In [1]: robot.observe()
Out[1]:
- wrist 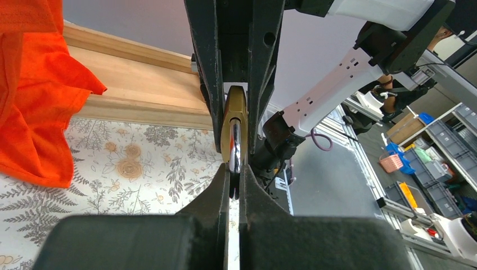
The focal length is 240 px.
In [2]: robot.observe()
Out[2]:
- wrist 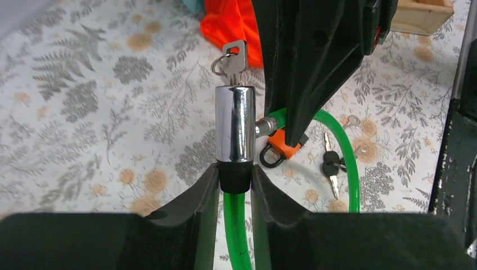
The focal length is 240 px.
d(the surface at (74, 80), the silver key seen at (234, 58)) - 0.359 m.
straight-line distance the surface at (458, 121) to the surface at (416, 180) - 0.149 m.
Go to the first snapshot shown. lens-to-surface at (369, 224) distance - 0.033 m.
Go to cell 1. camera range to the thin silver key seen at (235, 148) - 0.145 m.
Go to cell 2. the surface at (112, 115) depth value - 0.356 m.
